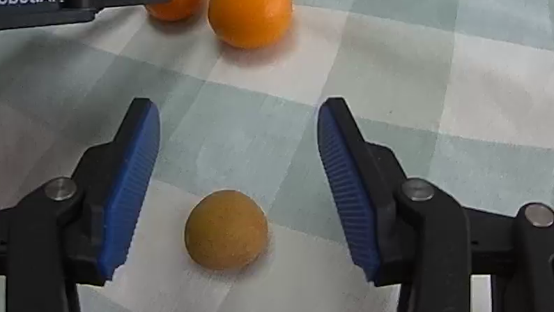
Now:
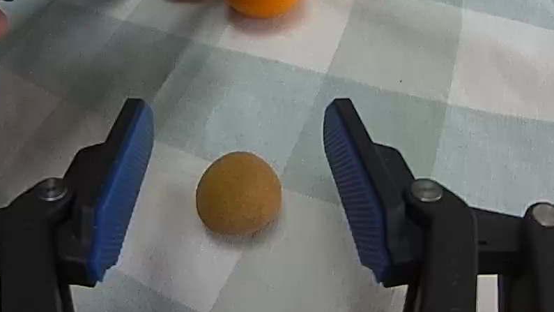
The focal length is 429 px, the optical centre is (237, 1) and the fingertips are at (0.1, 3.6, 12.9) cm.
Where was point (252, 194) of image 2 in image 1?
[237, 234]
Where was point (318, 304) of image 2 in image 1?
out of view
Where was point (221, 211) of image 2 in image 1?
[208, 250]
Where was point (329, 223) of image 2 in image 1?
[316, 254]
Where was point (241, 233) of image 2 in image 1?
[229, 268]
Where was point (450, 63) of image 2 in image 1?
[441, 91]
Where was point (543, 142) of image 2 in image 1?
[537, 169]
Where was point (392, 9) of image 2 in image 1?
[383, 36]
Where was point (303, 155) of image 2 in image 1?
[291, 189]
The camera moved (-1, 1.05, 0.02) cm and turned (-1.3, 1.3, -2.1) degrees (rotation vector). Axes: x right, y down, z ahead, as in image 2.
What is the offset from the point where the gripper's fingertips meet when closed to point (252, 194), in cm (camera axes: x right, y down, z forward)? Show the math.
Same point in image 1: (237, 234)
Lens distortion: significant, but it mostly cancels in the depth
Without the rotation = (237, 234) rotated by (1.3, -1.3, 2.1) degrees = (219, 221)
Shift in x = 219 − 252 = -33 px
Pixels from centre = 219 − 237 = -18 px
Depth = (focal length × move right − pixels from centre × move ahead) ÷ shift = (429 × (-1) − (-18) × 0.02) ÷ (-33) = (-429 − (-0.36)) ÷ (-33) = -428.64 ÷ (-33) = 13.0 cm
Right of the camera ≈ 0.5 cm
Down from the camera ≈ 6.3 cm
From the fingertips = (right, down, depth) − fingertips = (0.5, 6.3, 13.0) − (0.1, 3.6, 12.9) = (0.4, 2.7, 0.1) cm
Between the fingers? no
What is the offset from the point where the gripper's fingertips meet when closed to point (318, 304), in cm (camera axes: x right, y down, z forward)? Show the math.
Same point in image 1: out of view, so can't triangulate
Depth by eye ≈ 10.9 cm
Right of the camera ≈ 2.6 cm
Down from the camera ≈ 9.6 cm
From the fingertips = (right, down, depth) − fingertips = (2.6, 9.6, 10.9) − (0.1, 3.6, 12.9) = (2.5, 6.0, -2.0) cm
Between the fingers? no
